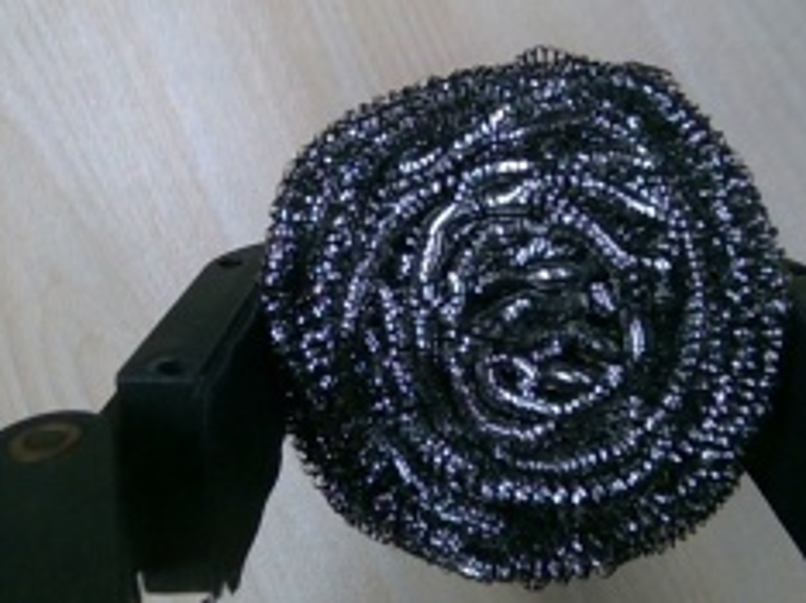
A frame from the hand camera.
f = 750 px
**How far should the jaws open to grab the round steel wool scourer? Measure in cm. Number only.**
5

